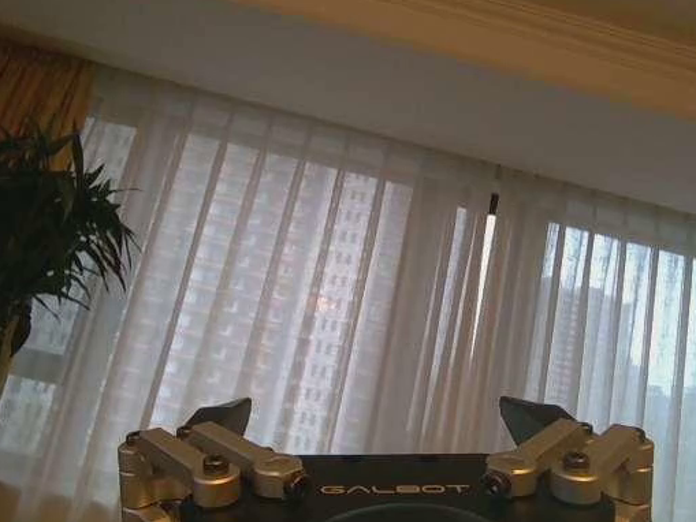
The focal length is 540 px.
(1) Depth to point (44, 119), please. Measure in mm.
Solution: It's about 2272 mm away.
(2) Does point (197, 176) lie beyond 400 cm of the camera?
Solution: Nope.
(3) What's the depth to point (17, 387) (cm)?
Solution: Approximately 220.6 cm.
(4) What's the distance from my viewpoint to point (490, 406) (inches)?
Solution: Approximately 93.4 in.
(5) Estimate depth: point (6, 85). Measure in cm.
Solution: Its depth is about 227.8 cm.
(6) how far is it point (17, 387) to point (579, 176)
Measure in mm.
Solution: Straight line: 2534 mm.
